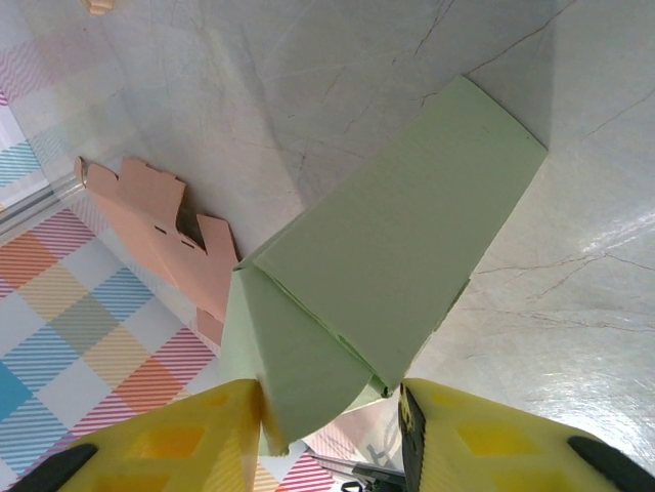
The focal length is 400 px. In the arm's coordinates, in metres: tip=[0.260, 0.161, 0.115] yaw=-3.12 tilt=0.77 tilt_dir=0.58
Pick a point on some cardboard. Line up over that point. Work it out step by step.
Cardboard: at (338, 302)
Going straight down, the gripper lands at: (509, 174)
Error right in the picture ≈ -0.007 m
Error up in the picture ≈ 0.020 m, ignoring height (the point only appears below the landing spot because of the viewpoint)
Picture right, in the arm's axes = (cos(yaw), sin(yaw)) = (cos(-3.12), sin(-3.12)) = (-1.000, -0.022)
Picture up, in the arm's axes = (-sin(yaw), cos(yaw)) = (0.022, -1.000)
Move = error right · picture right + error up · picture up = -0.007 · (-1.000, -0.022) + 0.020 · (0.022, -1.000) = (0.007, -0.020) m
New position = tip + move = (0.260, 0.161) + (0.007, -0.020) = (0.267, 0.141) m
Length of the move = √(0.007² + (-0.020)²) = 0.021 m
Already lined up (within 0.02 m)? 0.021 ≥ 0.02, so no
